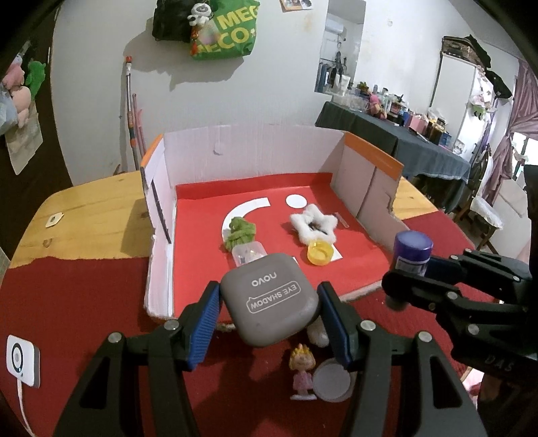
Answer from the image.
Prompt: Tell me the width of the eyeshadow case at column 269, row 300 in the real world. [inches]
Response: 1.8 in

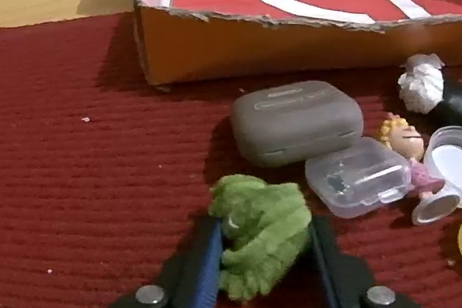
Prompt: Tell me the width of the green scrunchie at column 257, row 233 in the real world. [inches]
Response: 1.1 in

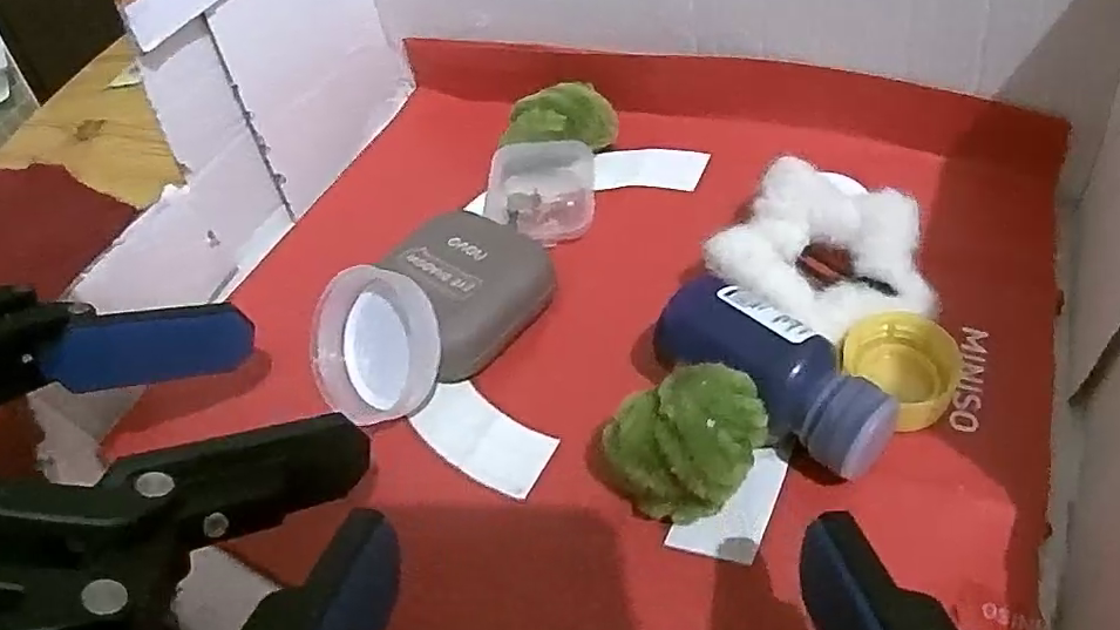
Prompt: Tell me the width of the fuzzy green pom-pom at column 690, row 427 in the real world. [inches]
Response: 1.4 in

